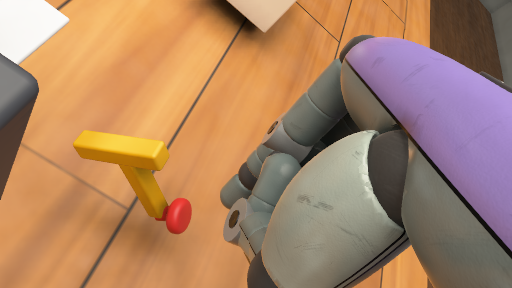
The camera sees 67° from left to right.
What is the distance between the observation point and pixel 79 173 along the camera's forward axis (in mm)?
242

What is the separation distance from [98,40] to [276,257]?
0.25 m

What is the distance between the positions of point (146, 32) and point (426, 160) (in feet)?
0.97

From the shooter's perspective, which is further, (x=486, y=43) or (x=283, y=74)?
(x=486, y=43)

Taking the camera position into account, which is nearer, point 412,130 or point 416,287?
point 412,130

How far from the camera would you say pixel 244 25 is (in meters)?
0.40

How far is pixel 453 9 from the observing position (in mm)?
3731

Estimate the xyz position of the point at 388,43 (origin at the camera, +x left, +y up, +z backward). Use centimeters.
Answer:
(-3.8, 2.9, -10.9)

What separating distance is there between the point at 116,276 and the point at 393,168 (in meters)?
0.20

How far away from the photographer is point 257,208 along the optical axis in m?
0.14

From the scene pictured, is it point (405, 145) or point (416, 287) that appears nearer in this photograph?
point (405, 145)

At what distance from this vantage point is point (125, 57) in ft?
0.98

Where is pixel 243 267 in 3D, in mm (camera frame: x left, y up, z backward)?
(9, -91, -285)

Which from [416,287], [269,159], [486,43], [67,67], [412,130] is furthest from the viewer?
[486,43]

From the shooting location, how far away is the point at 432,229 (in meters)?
0.07

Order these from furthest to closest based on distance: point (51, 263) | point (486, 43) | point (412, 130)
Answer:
point (486, 43) → point (51, 263) → point (412, 130)

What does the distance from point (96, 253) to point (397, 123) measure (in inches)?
8.06

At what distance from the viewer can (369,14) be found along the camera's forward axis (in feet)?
1.97

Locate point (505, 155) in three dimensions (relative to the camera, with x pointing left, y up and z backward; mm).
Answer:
(-40, -2, -62)

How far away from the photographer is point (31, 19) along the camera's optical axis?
0.568 ft

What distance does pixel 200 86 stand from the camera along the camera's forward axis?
0.33 m

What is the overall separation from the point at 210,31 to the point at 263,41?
6.7 cm

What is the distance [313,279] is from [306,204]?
19mm
